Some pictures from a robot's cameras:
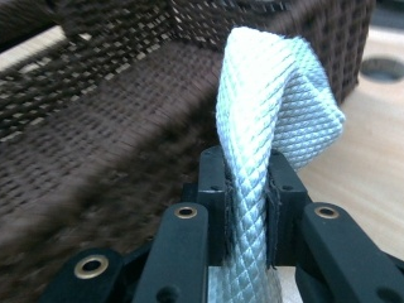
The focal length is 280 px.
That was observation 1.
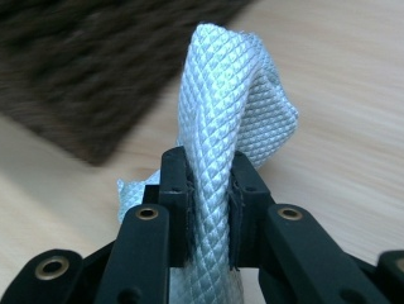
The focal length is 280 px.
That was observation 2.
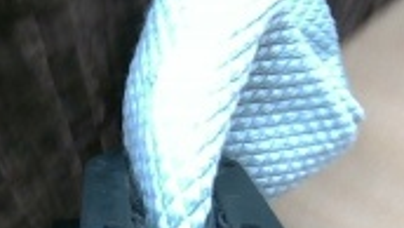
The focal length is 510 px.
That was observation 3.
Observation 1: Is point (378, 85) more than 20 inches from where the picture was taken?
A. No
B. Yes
A
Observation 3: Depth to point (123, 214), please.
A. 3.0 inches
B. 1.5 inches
A
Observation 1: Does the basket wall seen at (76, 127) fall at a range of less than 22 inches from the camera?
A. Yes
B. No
A
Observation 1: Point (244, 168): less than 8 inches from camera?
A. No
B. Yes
B
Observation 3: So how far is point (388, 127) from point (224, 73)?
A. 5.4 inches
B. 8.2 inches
A
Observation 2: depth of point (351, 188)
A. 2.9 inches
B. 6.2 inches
B
